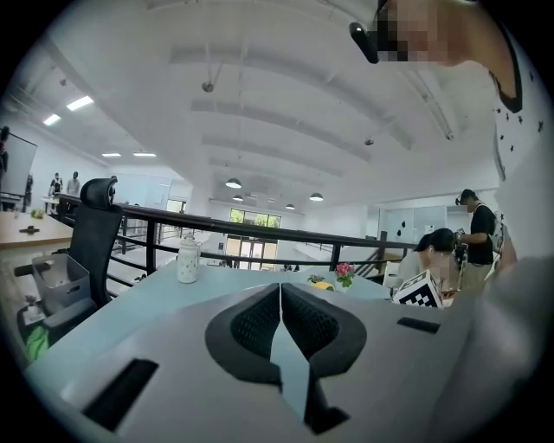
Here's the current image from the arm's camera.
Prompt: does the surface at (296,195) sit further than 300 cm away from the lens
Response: yes

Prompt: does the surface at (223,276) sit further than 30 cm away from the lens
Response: yes

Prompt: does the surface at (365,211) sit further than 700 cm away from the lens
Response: no

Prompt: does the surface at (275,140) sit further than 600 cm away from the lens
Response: no

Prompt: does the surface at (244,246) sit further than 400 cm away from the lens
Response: yes

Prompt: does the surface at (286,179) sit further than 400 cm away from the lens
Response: yes

